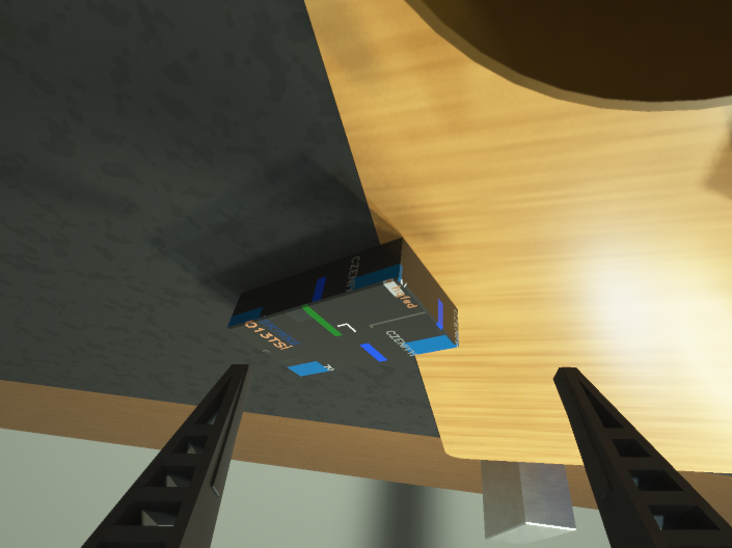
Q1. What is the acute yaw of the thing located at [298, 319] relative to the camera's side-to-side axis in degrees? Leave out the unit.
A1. 33

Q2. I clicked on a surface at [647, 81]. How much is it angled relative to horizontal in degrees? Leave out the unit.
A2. 88

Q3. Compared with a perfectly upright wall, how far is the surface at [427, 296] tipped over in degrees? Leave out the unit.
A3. 0

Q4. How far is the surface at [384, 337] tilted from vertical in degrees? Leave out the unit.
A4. 90

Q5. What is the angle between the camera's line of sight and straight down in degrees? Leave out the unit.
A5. 51

